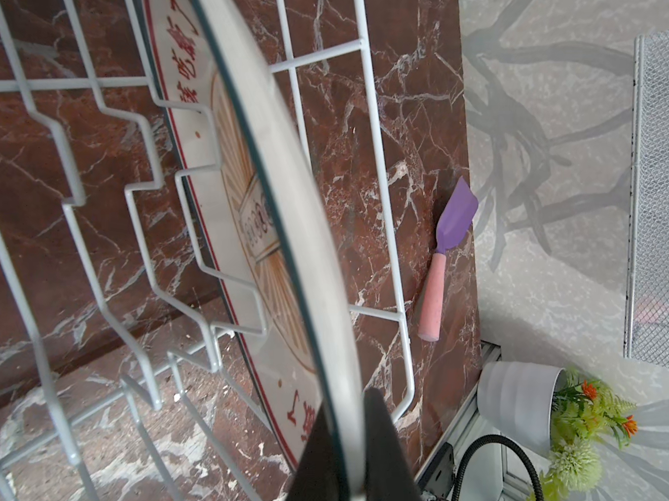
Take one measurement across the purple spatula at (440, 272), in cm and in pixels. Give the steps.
Actual span ≈ 20.0 cm
Opposite edges: (421, 337), (467, 183)
Apparent span = sqrt((467 - 421)^2 + (337 - 183)^2) = 161 px
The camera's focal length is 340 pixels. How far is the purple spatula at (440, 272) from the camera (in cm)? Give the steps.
Distance from the camera = focal length * actual span / apparent span = 340 * 20.0 / 161 = 42.2 cm
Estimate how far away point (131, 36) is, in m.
0.19
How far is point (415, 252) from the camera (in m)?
0.42
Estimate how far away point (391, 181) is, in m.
0.38
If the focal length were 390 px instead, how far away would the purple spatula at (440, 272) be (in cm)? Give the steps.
Distance from the camera = focal length * actual span / apparent span = 390 * 20.0 / 161 = 48.4 cm
